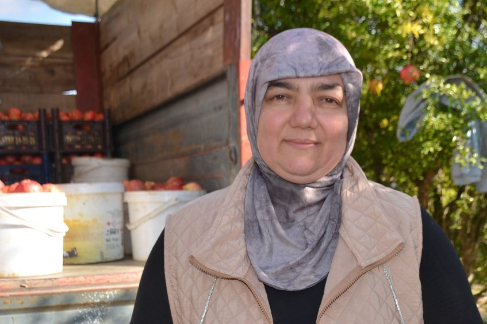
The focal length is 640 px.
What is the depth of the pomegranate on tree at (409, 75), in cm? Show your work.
Endpoints: (399, 74), (420, 74)
True size ~ 16.7 cm
Size in the image = 420 - 399 = 21 px
Depth = focal length * true size / size in the image = 640 * 16.7 / 21 = 509.0 cm
